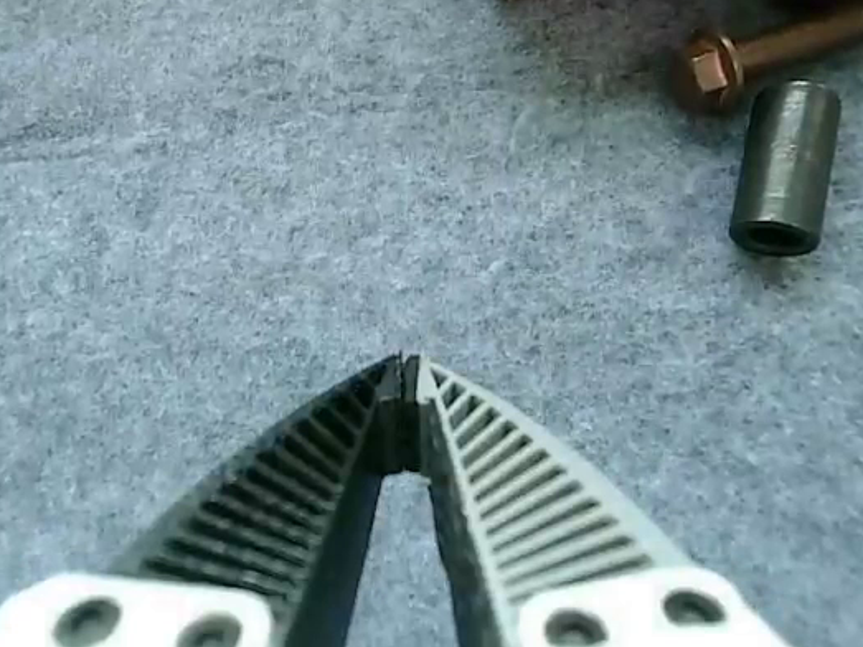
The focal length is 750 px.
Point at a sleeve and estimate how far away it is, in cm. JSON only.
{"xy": [782, 167], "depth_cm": 14.8}
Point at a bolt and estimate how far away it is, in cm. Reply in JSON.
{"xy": [837, 25], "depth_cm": 16.2}
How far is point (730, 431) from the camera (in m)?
0.145
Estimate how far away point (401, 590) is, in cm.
14.3
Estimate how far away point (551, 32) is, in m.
0.180
